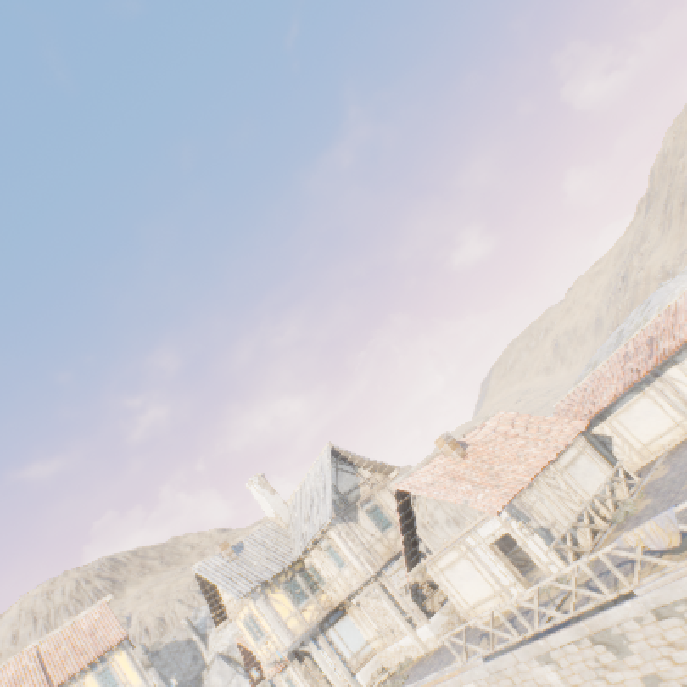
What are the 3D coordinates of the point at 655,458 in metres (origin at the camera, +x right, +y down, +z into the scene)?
(13.50, 5.10, 22.81)

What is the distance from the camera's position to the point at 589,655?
496 inches

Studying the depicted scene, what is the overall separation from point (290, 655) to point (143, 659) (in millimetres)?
40817

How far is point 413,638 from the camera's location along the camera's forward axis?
22.5 m

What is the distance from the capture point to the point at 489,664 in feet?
48.9

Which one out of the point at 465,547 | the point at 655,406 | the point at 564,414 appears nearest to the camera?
the point at 465,547

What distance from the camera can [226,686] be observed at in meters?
58.5

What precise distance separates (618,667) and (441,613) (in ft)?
38.5

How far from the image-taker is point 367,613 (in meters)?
25.1

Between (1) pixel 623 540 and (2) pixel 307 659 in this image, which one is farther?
(2) pixel 307 659

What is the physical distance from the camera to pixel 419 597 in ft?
76.2

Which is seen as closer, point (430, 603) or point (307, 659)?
point (430, 603)

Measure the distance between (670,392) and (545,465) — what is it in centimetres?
700

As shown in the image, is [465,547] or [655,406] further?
[655,406]

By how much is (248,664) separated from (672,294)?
115ft

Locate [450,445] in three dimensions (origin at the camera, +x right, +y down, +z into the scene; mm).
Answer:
(4250, 4156, 21140)

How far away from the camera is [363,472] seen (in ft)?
87.5

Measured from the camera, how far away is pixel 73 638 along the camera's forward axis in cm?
2895

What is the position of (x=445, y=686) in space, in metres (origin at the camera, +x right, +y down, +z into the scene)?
(3.32, 11.24, 16.58)

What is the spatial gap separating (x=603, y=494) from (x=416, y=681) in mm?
9962

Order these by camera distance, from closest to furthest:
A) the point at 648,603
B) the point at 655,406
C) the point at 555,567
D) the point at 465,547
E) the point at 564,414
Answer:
the point at 648,603 < the point at 555,567 < the point at 465,547 < the point at 655,406 < the point at 564,414

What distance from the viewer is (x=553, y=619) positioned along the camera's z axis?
1329 cm

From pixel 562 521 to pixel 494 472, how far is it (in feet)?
9.21
